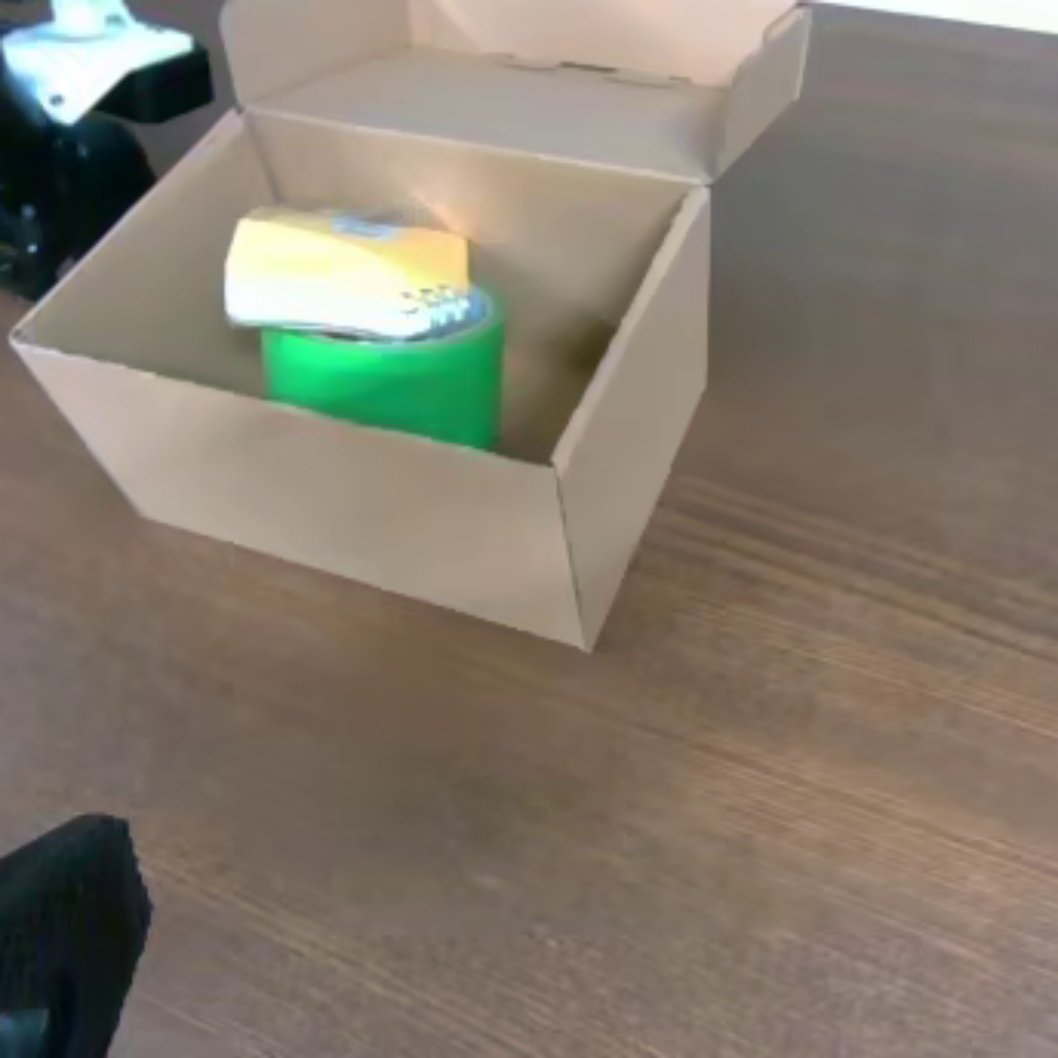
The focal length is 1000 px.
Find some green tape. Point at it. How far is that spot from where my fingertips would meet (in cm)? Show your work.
Where the fingertips would meet: pixel (616, 867), depth ≈ 9.5 cm
Green tape: pixel (419, 385), depth ≈ 34.7 cm
Forward = object depth − fingertip depth = 34.7 − 9.5 = 25.2 cm
Right of the fingertips ≈ -6.9 cm
Down from the fingertips ≈ -7.5 cm
Straight-line distance = √(forward² + right² + down²) = √(25.2² + (-6.9)² + (-7.5)²) = 27.2 cm
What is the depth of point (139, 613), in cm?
36.9
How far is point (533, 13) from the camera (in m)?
0.46
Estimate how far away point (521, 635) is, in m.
0.35
